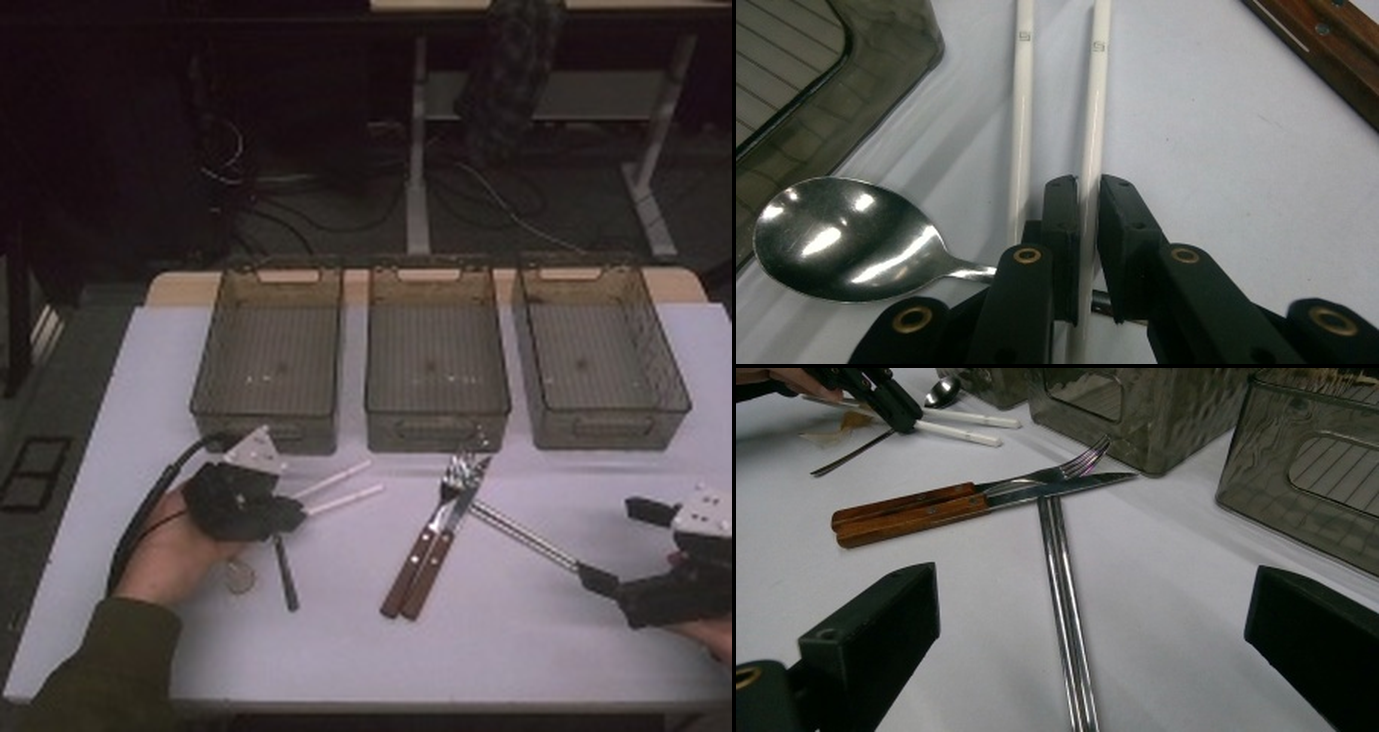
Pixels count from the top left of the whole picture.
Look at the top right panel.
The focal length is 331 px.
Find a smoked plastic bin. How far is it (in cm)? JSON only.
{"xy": [872, 68], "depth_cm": 10.5}
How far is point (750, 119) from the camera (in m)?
0.120
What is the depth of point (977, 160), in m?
0.122
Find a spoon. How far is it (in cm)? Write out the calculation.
Location: (842, 228)
Endpoints: (866, 301), (885, 190)
Apparent size = sqrt((885 - 866)^2 + (301 - 190)^2) = 113 px
Actual size ≈ 3.4 cm
Depth = focal length * actual size / apparent size = 331 * 3.4 / 113 = 10.0 cm
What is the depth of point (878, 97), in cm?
11.4
